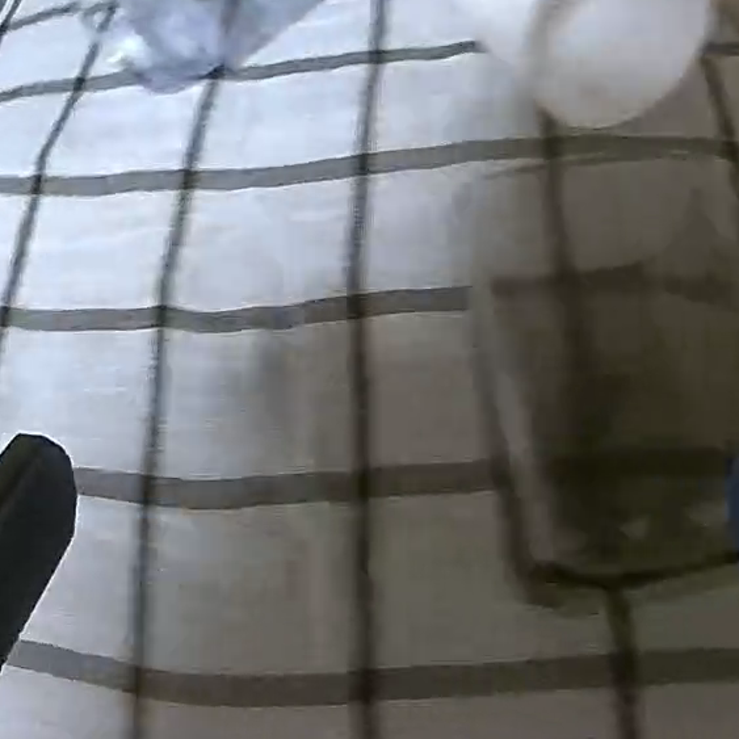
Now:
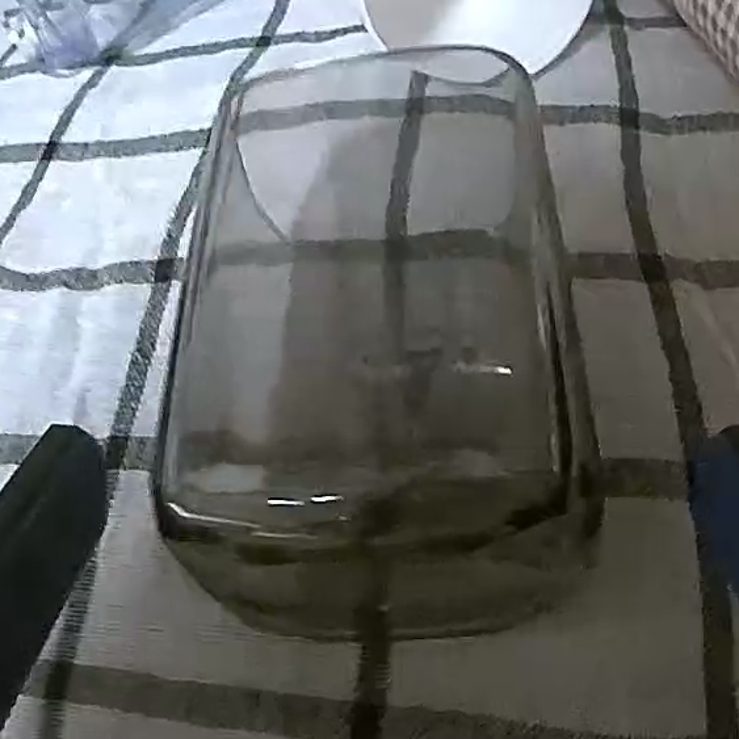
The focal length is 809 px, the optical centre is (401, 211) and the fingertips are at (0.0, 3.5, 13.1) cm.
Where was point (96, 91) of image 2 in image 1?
[216, 111]
